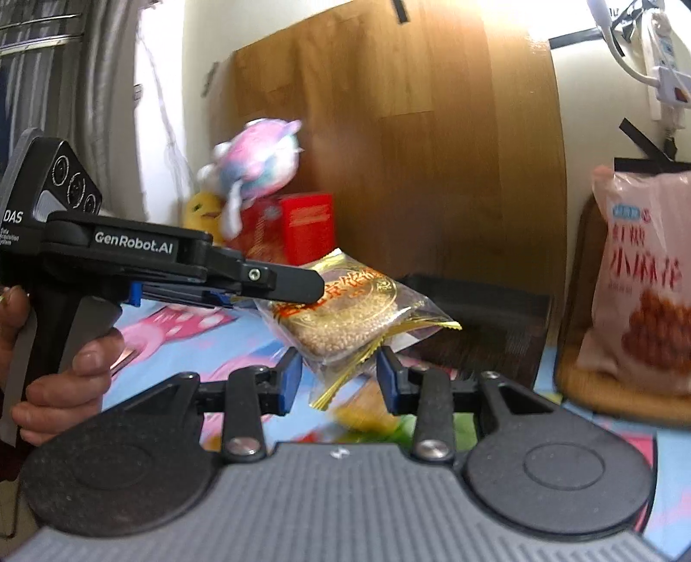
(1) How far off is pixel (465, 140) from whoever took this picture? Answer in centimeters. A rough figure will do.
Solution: 37 centimeters
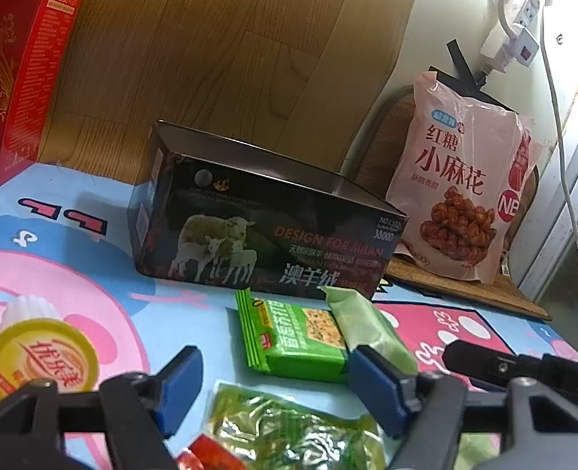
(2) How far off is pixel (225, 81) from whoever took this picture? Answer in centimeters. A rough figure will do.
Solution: 43 centimeters
